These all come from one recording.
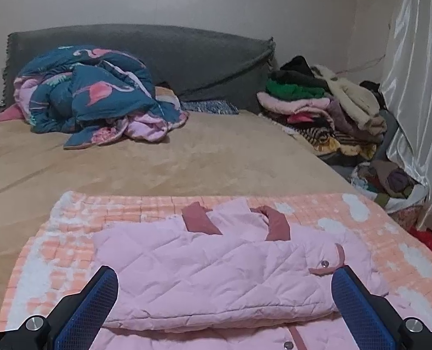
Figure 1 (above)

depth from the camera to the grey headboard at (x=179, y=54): 1824 mm
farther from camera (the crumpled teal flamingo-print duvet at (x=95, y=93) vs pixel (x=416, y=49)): Pixel (x=416, y=49)
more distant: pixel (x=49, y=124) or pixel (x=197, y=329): Pixel (x=49, y=124)
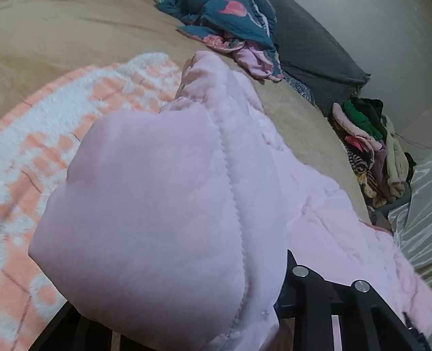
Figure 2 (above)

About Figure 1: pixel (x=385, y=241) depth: 606 mm
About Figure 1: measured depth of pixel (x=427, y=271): 483 mm
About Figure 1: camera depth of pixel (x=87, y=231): 484 mm
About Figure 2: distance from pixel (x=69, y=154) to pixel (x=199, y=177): 176 mm
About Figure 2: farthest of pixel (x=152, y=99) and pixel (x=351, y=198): Pixel (x=351, y=198)
